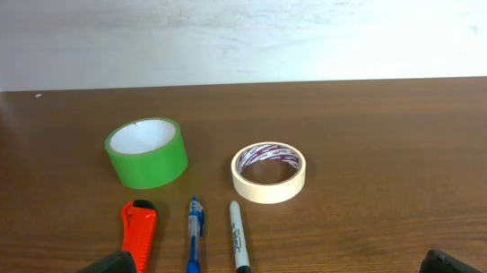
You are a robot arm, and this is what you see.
<question>If this photo were flipped top-to-bottom, which side of the green tape roll @ (153, 166) would the white tape roll @ (264, 193) be on: left or right?</question>
<answer>right</answer>
<question>Wiping the photo from its left edge toward its right edge, which gets reached sooner, the white tape roll @ (264, 193) or the green tape roll @ (153, 166)?</question>
<answer>the green tape roll</answer>
